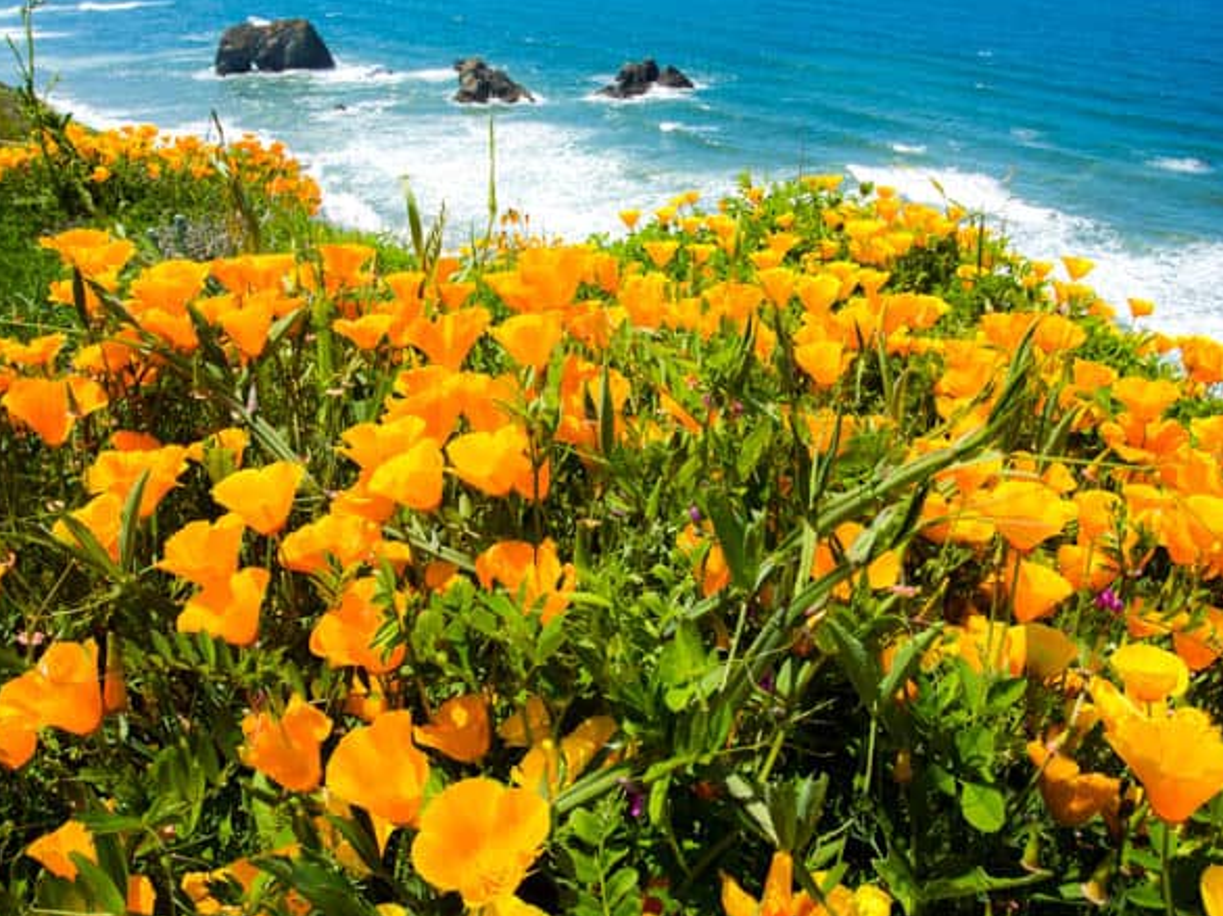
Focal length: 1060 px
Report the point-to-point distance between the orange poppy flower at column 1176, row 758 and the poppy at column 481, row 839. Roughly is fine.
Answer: 27 centimeters.
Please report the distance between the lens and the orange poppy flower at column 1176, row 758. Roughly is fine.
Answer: 40 centimeters.
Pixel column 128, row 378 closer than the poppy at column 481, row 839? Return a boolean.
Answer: False
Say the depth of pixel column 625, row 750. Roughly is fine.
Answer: 41 centimeters.
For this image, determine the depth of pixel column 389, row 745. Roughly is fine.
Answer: 41 centimeters.
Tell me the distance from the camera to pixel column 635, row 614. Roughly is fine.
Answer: 42 centimeters.
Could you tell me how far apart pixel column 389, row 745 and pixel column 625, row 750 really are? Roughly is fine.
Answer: 9 centimeters.
